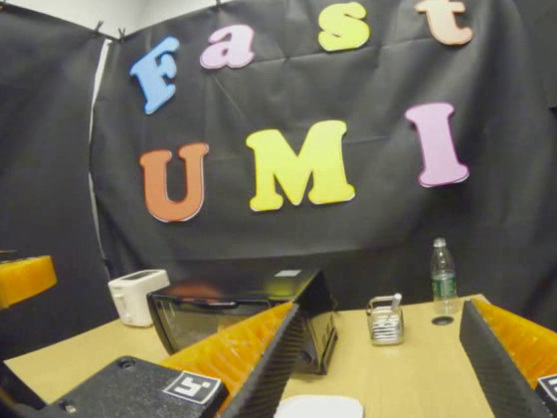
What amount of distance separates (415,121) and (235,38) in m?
0.842

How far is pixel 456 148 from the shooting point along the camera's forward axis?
866 mm

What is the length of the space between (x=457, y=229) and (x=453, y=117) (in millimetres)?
412

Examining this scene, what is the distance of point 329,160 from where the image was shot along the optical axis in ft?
3.397

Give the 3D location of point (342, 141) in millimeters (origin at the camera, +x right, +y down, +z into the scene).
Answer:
(209, -254, 1026)

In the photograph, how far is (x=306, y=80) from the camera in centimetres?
107.4

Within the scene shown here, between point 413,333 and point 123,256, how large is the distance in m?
1.172

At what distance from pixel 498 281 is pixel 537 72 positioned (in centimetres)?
83.8

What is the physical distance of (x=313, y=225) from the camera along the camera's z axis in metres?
1.037

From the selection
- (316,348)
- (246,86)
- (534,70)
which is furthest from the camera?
(246,86)

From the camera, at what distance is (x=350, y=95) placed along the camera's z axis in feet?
3.366

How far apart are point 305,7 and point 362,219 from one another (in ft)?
3.293

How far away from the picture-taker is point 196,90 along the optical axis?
3.908 ft

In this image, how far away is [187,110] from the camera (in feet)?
3.927

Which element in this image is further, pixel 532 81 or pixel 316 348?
pixel 532 81

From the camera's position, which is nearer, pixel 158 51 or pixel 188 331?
pixel 188 331

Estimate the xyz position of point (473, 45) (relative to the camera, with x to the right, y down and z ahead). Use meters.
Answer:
(0.639, -0.656, 0.815)

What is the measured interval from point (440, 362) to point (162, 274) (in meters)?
0.900

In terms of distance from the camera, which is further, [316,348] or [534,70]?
[534,70]

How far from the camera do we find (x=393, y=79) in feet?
3.135

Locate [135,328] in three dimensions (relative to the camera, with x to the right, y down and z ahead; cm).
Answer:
(-47.6, 41.6, 86.2)

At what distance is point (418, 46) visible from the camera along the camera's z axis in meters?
0.909

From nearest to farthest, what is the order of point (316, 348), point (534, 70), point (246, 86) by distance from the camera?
point (316, 348) → point (534, 70) → point (246, 86)
